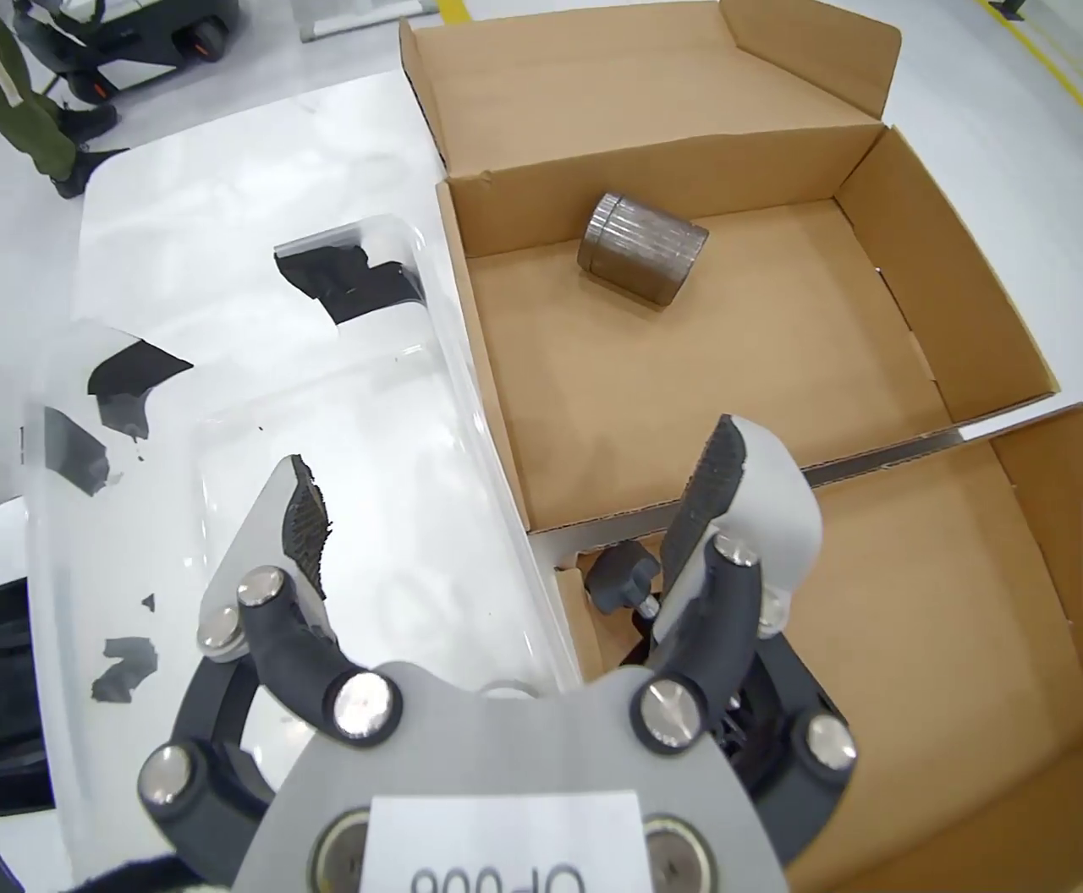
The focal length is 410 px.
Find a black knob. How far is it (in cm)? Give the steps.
Pixel: (623, 573)
Opposite edges: (619, 607), (625, 541)
Size in the image = √((625 − 619)² + (607 − 541)²) = 66 px
Physical size ≈ 2.7 cm
Distance = focal length × physical size ÷ size in the image = 410 × 2.7 ÷ 66 = 16.8 cm
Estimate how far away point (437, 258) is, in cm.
29.6
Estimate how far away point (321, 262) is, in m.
0.19
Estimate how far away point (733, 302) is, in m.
0.28
